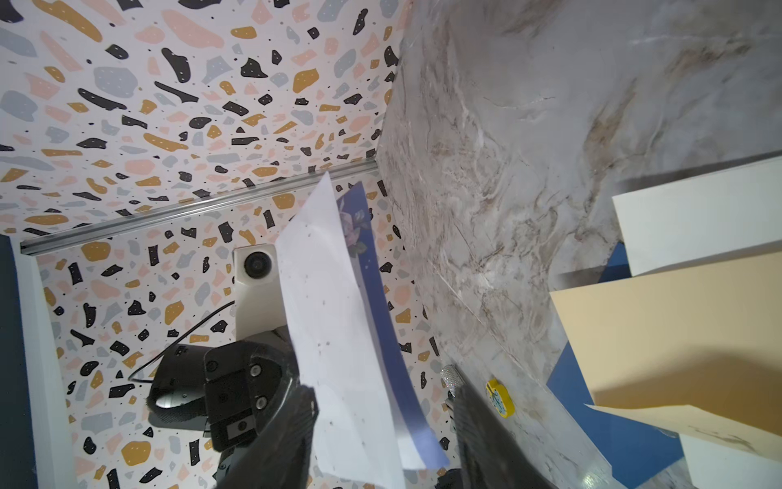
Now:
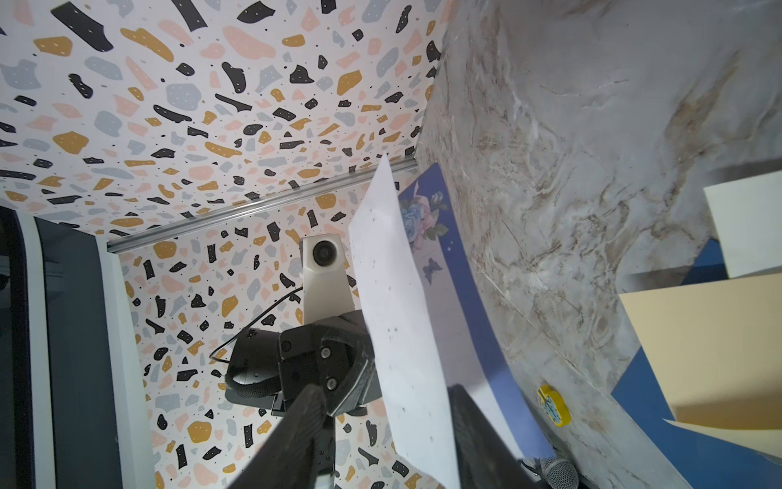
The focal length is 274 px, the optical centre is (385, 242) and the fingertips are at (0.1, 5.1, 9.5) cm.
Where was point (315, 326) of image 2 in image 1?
[244, 342]
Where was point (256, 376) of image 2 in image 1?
[184, 397]
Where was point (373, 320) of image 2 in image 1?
[300, 336]
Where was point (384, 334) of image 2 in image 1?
[313, 349]
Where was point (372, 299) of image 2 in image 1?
[300, 315]
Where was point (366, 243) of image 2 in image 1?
[297, 258]
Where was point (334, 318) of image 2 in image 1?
[267, 333]
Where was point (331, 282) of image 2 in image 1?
[266, 295]
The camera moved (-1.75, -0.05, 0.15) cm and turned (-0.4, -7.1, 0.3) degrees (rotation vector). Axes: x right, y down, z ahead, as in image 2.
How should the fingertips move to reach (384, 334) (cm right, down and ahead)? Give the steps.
In image 1: (313, 349)
Lens distortion: small
Corrected for the turn = (313, 349) rotated by (0.4, 7.1, -0.3) degrees = (349, 345)
Disparity in x = 349 - 384 = -35 px
Pixels from centre = 349 - 385 = -36 px
Depth = (focal length * move right - pixels from centre * move ahead) / disparity = (274 * (-1.75) - (-36) * 0.15) / (-35) = (-479.5 - (-5.4)) / (-35) = -474.1 / (-35) = 13.5 cm
Right of the camera: about 0.0 cm
Down from the camera: about 4.2 cm
Offset = (right, down, depth) - fingertips = (0.0, 4.2, 13.5) - (0.1, 5.1, 9.5) = (-0.1, -0.9, 4.0) cm
If I closed now, would that point be between the fingertips? no
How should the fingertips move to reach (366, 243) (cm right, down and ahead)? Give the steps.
In image 1: (297, 258)
Lens distortion: small
Corrected for the turn = (297, 258) rotated by (0.4, 7.1, -0.3) degrees = (333, 256)
Disparity in x = 333 - 366 = -33 px
Pixels from centre = 333 - 385 = -52 px
Depth = (focal length * move right - pixels from centre * move ahead) / disparity = (274 * (-1.75) - (-52) * 0.15) / (-33) = (-479.5 - (-7.8)) / (-33) = -471.7 / (-33) = 14.3 cm
Right of the camera = (x - centre x) * depth / focal length = (366 - 385) * 14.3 / 274 = -1.0 cm
Down from the camera = (y - centre y) * depth / focal length = (243 - 242) * 14.3 / 274 = 0.1 cm
Offset = (right, down, depth) - fingertips = (-1.0, 0.1, 14.3) - (0.1, 5.1, 9.5) = (-1.1, -5.0, 4.8) cm
If I closed now, would that point be between the fingertips? no
